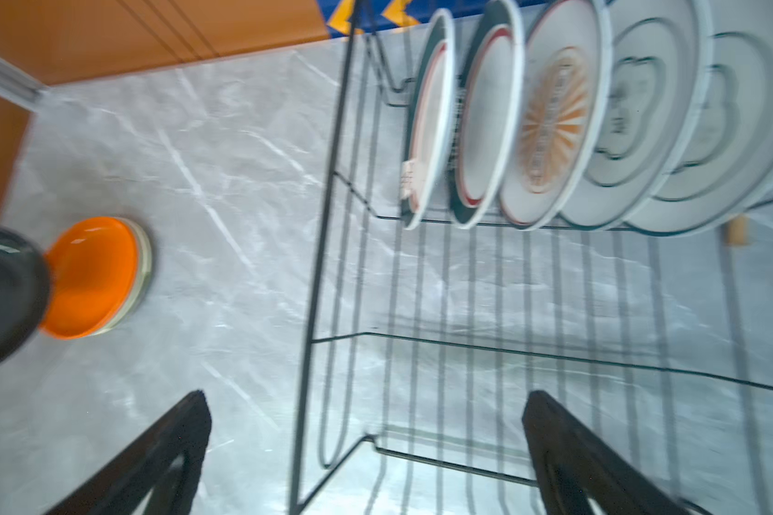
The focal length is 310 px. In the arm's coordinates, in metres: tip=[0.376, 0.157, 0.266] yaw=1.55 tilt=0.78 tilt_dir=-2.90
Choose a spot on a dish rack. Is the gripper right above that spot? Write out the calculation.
Dish rack: at (453, 320)
Going straight down, the gripper lands at: (426, 348)
Offset right in the image ~ 0.029 m
Offset up in the image ~ 0.027 m
Image right, in the arm's axes = (cos(yaw), sin(yaw)) = (cos(1.55), sin(1.55)) = (0.021, 1.000)
Image up, in the arm's axes = (-sin(yaw), cos(yaw)) = (-1.000, 0.021)
Move = offset right * image right + offset up * image up = 0.029 * (0.021, 1.000) + 0.027 * (-1.000, 0.021) = (-0.026, 0.030) m
New position = tip + move = (0.376, 0.157) + (-0.026, 0.030) = (0.350, 0.187) m
Length of the move = sqrt((-0.026)**2 + 0.030**2) = 0.040 m
Lined up (within 0.02 m)? 0.040 >= 0.02, so no
